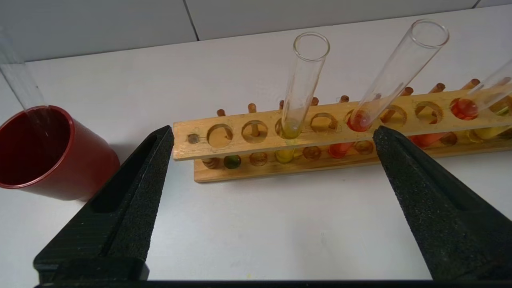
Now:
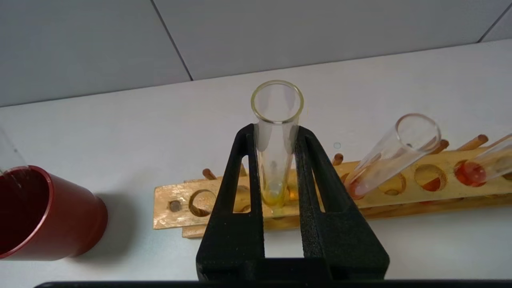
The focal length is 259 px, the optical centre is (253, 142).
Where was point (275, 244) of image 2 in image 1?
[280, 188]
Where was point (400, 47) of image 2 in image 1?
[400, 11]
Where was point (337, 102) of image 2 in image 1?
[339, 62]
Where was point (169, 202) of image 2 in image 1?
[188, 135]
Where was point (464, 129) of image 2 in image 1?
[456, 86]
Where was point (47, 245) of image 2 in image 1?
[69, 179]
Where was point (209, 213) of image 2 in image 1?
[226, 145]
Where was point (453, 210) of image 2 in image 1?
[445, 155]
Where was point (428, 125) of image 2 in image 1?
[436, 28]
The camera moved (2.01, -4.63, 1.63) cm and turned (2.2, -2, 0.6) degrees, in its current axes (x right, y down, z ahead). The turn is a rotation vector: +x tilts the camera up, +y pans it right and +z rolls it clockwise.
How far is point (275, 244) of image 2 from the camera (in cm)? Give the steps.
Match in image 1: (280, 188)
Lens distortion: small
Without the rotation = (280, 188) rotated by (-2.2, 2, -0.6) degrees = (290, 198)
Disparity in y = 198 - 244 = -46 px
Pixels from centre = 198 - 142 = 56 px
Depth = (focal length × move down - pixels from centre × move ahead) / disparity = (259 × (-4.63) - 56 × 1.63) / (-46) = (-1199.17 - 91.28) / (-46) = -1290.45 / (-46) = 28.1 cm
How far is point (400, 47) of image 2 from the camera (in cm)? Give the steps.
Match in image 1: (400, 11)
Lens distortion: small
Without the rotation = (400, 11) rotated by (-2.2, 2, -0.6) degrees = (408, 19)
Disparity in y = 19 - 47 = -28 px
Pixels from centre = 19 - 142 = -123 px
Depth = (focal length × move down - pixels from centre × move ahead) / disparity = (259 × (-4.63) - (-123) × 1.63) / (-28) = (-1199.17 - (-200.49)) / (-28) = -998.68 / (-28) = 35.7 cm
